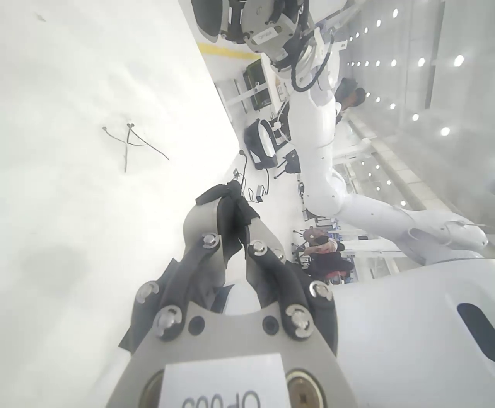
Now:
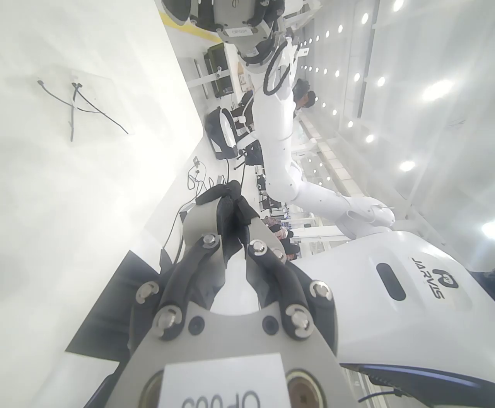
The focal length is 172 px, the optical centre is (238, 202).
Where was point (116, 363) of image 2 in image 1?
hidden
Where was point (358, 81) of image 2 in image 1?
[424, 66]
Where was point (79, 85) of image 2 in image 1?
[132, 125]
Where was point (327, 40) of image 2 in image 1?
[379, 29]
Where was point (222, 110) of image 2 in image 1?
[260, 122]
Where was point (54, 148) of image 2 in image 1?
[112, 179]
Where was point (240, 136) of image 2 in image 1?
[279, 145]
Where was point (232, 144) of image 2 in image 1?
[272, 154]
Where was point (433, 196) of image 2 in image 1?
out of view
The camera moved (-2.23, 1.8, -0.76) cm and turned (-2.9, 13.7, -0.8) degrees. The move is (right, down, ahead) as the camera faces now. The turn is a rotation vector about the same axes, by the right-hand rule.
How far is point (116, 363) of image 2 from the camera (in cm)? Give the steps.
In image 1: hidden, so can't triangulate
Depth by eye: about 58.6 cm
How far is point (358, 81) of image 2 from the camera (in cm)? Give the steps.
In image 1: (424, 66)
Lens distortion: small
With the camera's turn undone = (424, 66) rotated by (2.9, -13.7, 0.8) degrees = (358, 81)
Shift in x = 358 - 358 = 0 px, too small to triangulate
Depth by eye: about 479.5 cm
